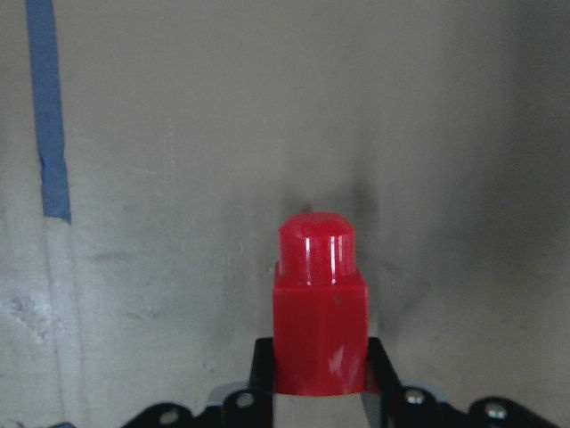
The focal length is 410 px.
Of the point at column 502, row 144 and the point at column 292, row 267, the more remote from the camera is the point at column 502, row 144.
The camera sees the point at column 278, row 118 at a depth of 6.3 inches.
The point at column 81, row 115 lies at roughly 6.2 inches from the camera.
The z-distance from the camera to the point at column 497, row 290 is 7.0 inches.
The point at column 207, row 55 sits 6.1 inches from the camera.
